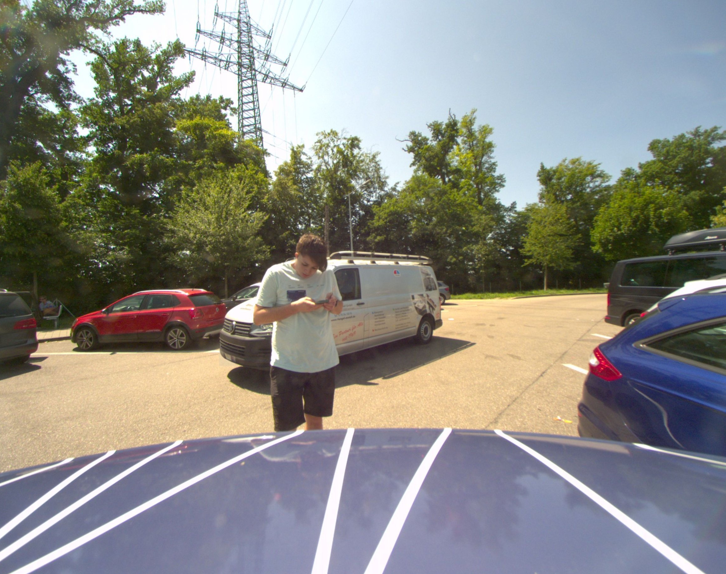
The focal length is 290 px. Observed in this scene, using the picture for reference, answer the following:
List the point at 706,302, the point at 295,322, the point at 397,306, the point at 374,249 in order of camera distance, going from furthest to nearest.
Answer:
the point at 374,249
the point at 397,306
the point at 706,302
the point at 295,322

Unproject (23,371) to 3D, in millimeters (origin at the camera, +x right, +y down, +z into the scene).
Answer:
(-7110, 1766, 5702)

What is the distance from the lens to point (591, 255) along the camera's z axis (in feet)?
130

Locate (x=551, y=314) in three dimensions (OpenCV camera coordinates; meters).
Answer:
(8.15, 1.19, 12.82)

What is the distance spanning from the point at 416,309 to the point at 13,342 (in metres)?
8.06

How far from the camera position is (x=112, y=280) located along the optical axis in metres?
18.0

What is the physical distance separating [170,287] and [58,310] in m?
9.94

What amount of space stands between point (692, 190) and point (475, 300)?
53.5 metres

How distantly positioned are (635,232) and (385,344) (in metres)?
30.0

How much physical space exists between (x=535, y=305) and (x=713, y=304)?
14816mm

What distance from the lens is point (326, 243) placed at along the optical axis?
83.3ft

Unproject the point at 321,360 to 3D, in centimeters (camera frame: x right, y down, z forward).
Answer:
(-29, 51, 198)

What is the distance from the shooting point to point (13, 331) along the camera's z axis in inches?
208

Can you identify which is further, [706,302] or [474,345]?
[474,345]

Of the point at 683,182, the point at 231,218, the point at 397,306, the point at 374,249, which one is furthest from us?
the point at 683,182

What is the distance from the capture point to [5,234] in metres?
10.8

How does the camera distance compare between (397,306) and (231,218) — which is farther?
(231,218)

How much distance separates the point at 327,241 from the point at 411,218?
9.93 metres

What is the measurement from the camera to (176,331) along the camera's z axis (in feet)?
22.4

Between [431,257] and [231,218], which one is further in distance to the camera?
[431,257]

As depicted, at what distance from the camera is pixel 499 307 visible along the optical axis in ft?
52.4

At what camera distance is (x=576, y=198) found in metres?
38.3

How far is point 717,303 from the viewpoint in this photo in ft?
11.1
